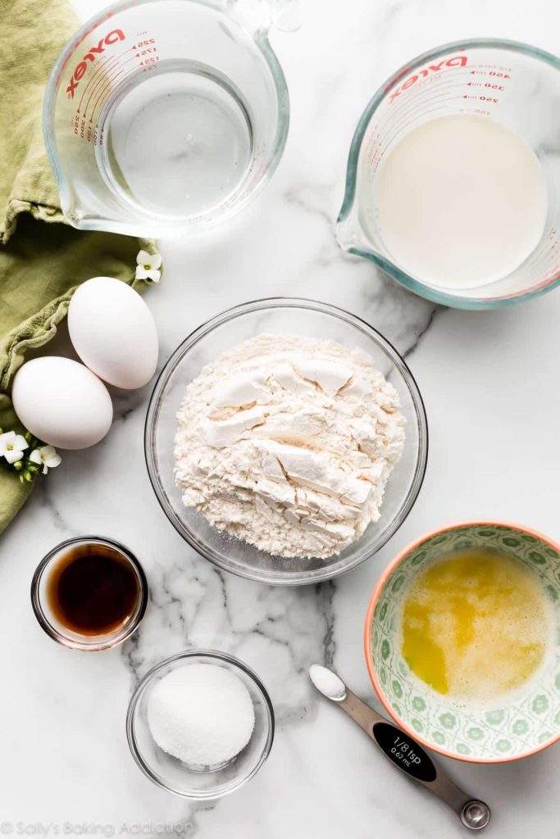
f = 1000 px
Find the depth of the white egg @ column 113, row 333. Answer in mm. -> Its depth is about 458 mm.
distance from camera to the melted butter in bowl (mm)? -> Approximately 486 mm.
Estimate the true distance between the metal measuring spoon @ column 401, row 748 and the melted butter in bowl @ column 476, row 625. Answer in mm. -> Looks like 73 mm.
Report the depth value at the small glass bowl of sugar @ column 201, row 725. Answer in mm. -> About 488 mm.
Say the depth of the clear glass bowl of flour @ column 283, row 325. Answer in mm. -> It's about 497 mm away.
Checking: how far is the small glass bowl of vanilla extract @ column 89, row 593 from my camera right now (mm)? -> The camera is 509 mm from the small glass bowl of vanilla extract @ column 89, row 593.
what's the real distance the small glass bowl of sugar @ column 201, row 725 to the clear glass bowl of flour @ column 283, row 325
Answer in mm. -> It's about 200 mm.
